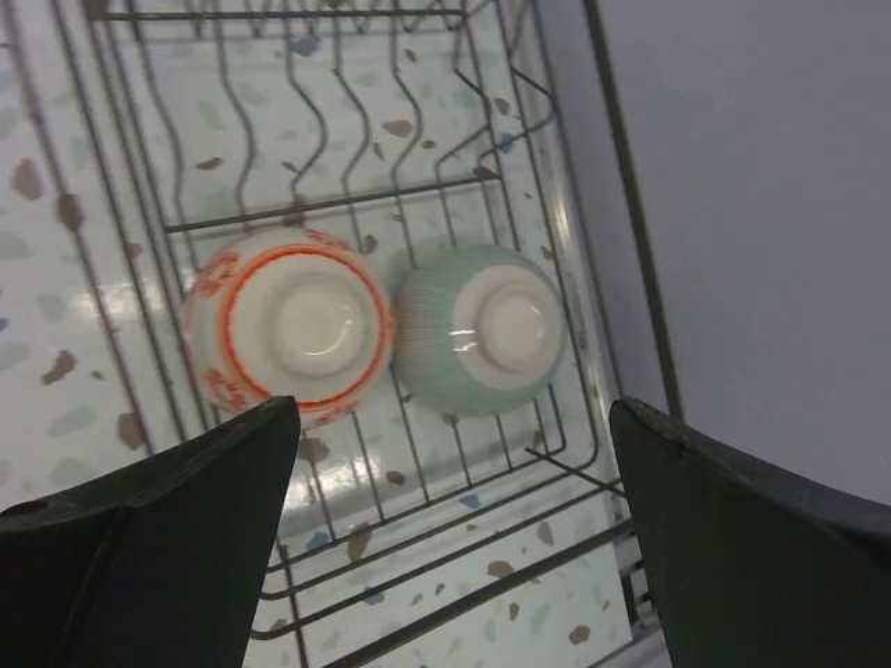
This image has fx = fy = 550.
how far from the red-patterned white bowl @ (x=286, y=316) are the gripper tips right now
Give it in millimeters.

128 millimetres

